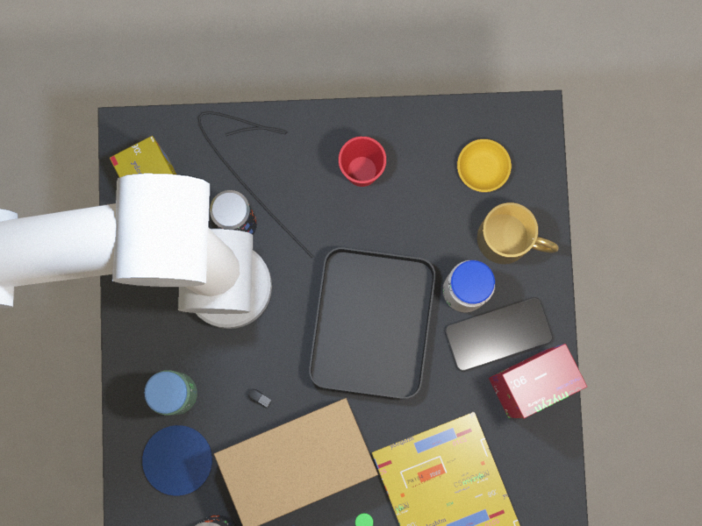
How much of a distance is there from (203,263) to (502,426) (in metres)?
0.675

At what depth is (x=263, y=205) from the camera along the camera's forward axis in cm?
174.8

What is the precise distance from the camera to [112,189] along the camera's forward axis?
175.5 centimetres

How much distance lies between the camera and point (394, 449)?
5.561ft

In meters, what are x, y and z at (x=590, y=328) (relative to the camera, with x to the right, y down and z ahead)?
(0.518, 0.141, 2.623)

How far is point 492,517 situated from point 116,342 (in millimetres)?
584

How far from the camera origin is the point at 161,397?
1614mm

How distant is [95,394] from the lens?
2607 millimetres

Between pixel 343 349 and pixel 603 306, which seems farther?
pixel 603 306

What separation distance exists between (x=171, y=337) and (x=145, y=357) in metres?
0.047

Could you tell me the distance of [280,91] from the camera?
105.77 inches

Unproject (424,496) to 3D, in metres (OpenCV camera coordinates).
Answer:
(0.102, 0.325, 1.687)

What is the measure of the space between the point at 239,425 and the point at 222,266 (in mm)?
394

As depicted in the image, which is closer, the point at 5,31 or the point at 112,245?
the point at 112,245

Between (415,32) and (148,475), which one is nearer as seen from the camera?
(148,475)

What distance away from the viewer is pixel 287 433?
162.0cm

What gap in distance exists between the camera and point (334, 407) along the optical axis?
1624 millimetres

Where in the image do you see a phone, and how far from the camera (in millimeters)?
[498,334], 1721 millimeters
